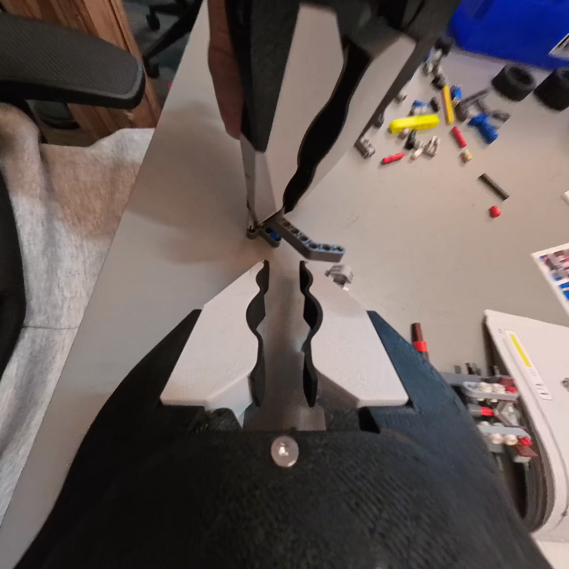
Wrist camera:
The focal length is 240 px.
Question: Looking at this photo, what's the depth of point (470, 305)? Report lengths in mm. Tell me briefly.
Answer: Along the camera's viewing axis, point (470, 305) is 182 mm out.

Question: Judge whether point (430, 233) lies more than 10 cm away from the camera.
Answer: Yes

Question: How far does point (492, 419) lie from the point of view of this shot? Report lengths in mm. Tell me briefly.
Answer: In this image, the depth of point (492, 419) is roughly 144 mm.

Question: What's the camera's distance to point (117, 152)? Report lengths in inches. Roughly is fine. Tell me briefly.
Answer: Looking through the camera, point (117, 152) is about 9 in away.

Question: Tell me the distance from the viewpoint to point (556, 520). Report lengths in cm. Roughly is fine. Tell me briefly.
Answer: In this image, the depth of point (556, 520) is roughly 13 cm.

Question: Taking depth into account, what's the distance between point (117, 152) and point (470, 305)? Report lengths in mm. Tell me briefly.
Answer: As the crow flies, point (117, 152) to point (470, 305) is 344 mm.

